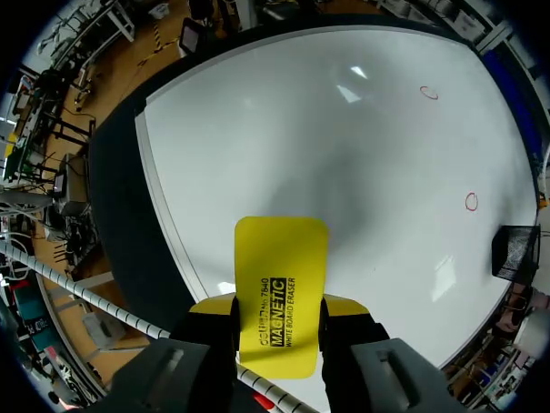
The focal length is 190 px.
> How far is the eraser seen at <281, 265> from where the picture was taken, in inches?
3.5 inches
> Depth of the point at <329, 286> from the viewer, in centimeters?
16.3 centimeters
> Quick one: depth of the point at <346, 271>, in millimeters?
163 millimeters
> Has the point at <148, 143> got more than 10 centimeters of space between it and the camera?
yes
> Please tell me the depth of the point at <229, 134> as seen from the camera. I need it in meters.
0.177 meters
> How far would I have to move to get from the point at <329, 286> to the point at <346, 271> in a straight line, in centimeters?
2.1 centimeters
